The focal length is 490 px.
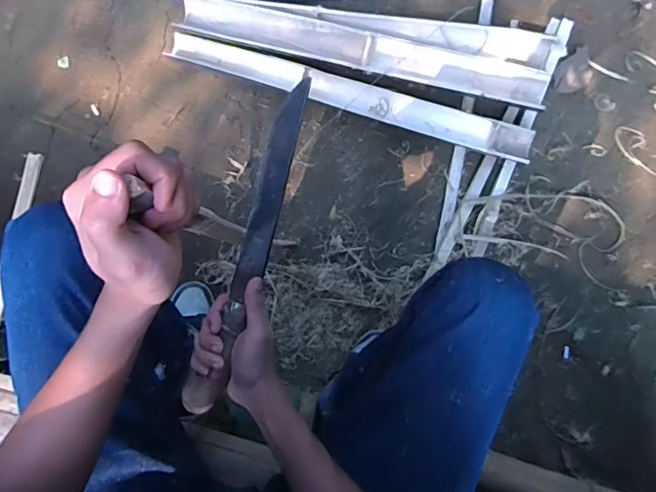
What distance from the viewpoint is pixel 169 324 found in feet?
2.476

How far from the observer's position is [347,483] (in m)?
0.468

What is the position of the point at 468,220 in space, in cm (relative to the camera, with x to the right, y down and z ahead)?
(32.1, -5.7, 112.6)

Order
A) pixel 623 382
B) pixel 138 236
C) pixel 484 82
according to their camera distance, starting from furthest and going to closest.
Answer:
pixel 484 82 > pixel 623 382 > pixel 138 236

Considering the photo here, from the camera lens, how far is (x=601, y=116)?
3.939 ft

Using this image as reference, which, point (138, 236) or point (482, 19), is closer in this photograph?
point (138, 236)

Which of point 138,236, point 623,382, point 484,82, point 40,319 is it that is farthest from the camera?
point 484,82

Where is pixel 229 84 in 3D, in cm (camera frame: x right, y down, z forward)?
(-24.9, -40.6, 124.1)

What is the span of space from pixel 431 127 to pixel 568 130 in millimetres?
342

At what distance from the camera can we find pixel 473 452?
48.4 cm

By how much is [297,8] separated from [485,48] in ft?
1.537

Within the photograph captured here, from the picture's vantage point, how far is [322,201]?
1.181 metres

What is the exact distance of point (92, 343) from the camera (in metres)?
0.317

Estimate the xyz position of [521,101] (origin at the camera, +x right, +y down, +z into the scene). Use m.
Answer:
(0.462, -0.346, 1.180)

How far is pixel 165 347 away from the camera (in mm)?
730

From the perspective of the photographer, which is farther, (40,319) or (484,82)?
(484,82)

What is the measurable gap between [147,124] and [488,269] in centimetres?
100.1

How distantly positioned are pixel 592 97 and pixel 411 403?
1053 mm

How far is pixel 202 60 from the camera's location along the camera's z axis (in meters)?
1.250

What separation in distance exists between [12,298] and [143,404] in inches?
6.83

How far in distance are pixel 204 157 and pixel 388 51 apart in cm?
51.8

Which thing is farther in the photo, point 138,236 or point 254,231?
point 254,231

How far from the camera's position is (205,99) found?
1.235m
